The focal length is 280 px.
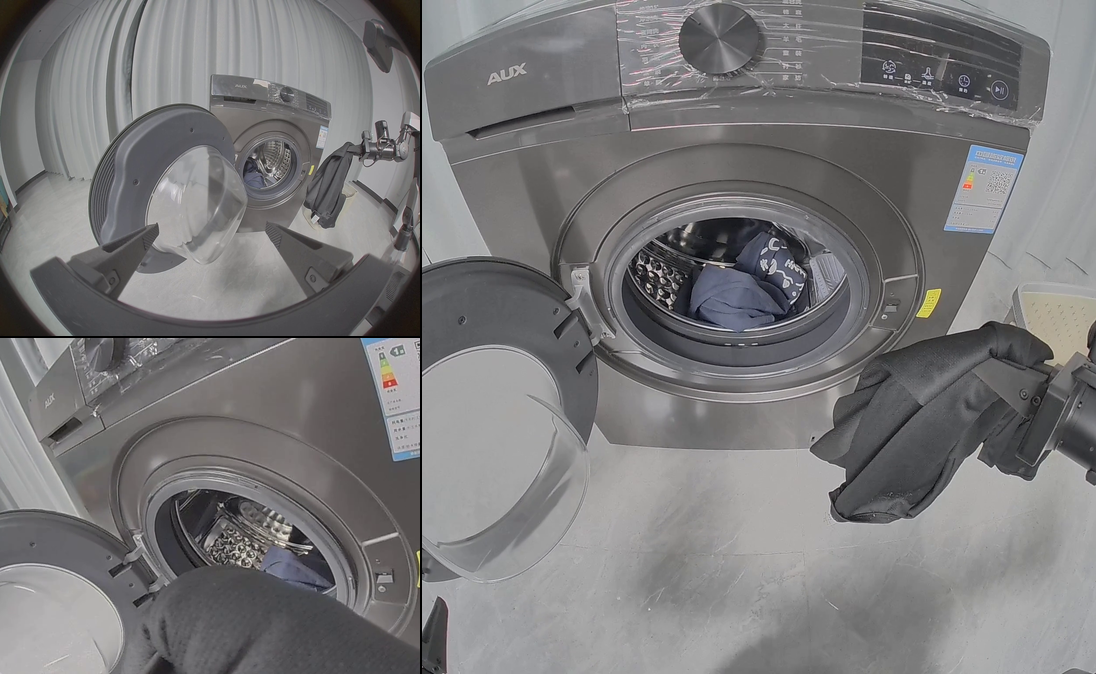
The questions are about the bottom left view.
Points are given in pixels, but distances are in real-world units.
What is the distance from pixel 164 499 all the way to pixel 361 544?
24.6 centimetres

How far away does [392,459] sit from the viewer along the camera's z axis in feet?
0.634

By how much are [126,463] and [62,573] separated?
0.227m

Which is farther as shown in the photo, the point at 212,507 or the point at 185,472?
the point at 212,507

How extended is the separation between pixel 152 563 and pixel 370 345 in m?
0.480

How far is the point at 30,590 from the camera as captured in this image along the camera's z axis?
422 mm

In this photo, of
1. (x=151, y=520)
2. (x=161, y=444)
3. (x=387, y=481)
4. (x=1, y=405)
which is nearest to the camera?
(x=387, y=481)

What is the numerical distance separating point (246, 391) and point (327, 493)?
0.119m

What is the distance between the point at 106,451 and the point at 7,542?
0.230 m

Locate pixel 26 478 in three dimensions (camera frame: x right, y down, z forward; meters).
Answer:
(-1.216, -0.156, 1.659)

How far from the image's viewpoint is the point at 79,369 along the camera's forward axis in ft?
1.020

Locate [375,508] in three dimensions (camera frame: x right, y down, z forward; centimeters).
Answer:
(14.8, 0.6, 23.0)

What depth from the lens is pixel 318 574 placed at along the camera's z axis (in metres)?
0.490

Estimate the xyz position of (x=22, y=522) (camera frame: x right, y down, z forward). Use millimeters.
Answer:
(-299, 33, 404)

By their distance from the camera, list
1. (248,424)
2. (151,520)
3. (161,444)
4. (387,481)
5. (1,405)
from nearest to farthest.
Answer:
1. (387,481)
2. (248,424)
3. (161,444)
4. (151,520)
5. (1,405)

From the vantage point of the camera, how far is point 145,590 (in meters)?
0.499

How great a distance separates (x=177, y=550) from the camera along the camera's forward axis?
0.512m

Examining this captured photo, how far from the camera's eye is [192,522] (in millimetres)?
620

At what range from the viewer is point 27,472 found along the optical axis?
1600 millimetres

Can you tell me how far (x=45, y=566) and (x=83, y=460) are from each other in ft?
0.626

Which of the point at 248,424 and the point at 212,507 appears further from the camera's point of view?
the point at 212,507

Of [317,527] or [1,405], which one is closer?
[317,527]

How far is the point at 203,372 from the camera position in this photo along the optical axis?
9.06 inches
